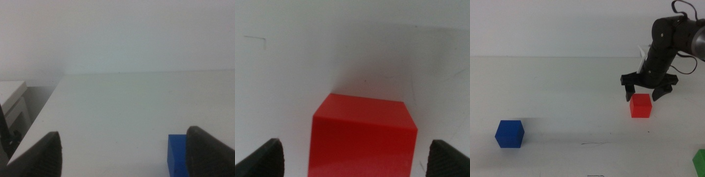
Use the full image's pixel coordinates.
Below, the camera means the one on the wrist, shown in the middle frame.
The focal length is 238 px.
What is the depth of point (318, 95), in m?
0.156
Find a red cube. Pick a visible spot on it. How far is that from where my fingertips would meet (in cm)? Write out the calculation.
Where the fingertips would meet: at (353, 158), depth ≈ 11.9 cm
Red cube: at (362, 143), depth ≈ 10.9 cm
Forward = object depth - fingertip depth = 10.9 - 11.9 = -1.0 cm
Right of the fingertips ≈ 0.3 cm
Down from the fingertips ≈ -1.0 cm
Straight-line distance = sqrt(forward^2 + right^2 + down^2) = sqrt((-1.0)^2 + 0.3^2 + (-1.0)^2) = 1.4 cm
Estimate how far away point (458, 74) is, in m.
0.145
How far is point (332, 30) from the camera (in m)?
0.149
